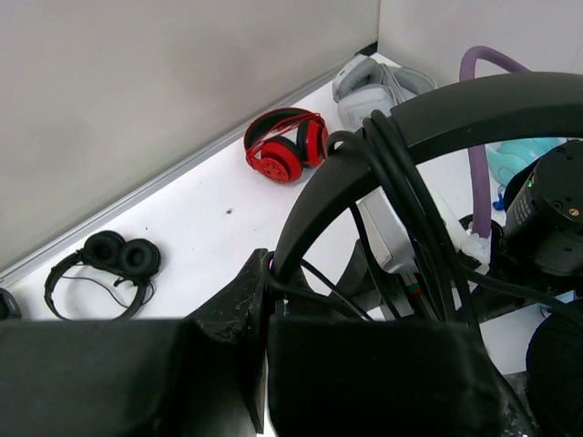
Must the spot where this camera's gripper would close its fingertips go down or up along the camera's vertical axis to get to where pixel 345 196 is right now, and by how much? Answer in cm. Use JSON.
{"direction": "up", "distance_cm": 2.3}

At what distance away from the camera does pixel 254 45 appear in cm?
69.5

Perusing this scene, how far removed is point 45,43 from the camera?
1.612 feet

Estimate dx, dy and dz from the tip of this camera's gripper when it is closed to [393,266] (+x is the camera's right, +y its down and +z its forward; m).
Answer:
(0.057, 0.006, 0.029)

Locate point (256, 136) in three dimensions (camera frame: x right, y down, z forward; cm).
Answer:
(-7.0, -17.2, 71.9)

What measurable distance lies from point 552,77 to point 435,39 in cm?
78.5

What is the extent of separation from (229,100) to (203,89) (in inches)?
2.70

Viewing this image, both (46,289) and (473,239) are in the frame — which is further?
(46,289)

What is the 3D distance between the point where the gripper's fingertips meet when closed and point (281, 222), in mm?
504

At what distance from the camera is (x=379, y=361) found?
32mm

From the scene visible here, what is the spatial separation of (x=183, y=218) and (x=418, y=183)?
0.651 meters

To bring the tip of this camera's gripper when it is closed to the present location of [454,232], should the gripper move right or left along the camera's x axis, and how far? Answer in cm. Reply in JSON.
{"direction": "right", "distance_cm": 8.5}

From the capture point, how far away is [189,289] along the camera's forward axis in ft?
1.992

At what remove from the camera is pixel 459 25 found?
67.2cm

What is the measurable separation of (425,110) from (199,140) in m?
0.749

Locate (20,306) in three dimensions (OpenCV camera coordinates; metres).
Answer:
(-0.482, 0.150, 0.629)

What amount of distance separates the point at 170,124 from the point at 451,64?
1.931 feet

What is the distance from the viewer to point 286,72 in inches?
31.18

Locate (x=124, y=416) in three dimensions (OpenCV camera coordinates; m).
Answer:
(-0.014, 0.016, 0.029)

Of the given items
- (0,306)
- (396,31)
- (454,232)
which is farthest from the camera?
(396,31)

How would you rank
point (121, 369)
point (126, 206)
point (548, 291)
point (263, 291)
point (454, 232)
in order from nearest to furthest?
1. point (121, 369)
2. point (263, 291)
3. point (454, 232)
4. point (548, 291)
5. point (126, 206)

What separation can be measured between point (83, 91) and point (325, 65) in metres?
0.528

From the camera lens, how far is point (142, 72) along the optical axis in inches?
23.61

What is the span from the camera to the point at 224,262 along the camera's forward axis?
62.6 cm

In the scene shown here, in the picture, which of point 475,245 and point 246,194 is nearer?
point 475,245

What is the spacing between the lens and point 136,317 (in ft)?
1.943

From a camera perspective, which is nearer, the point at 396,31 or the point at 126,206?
the point at 126,206
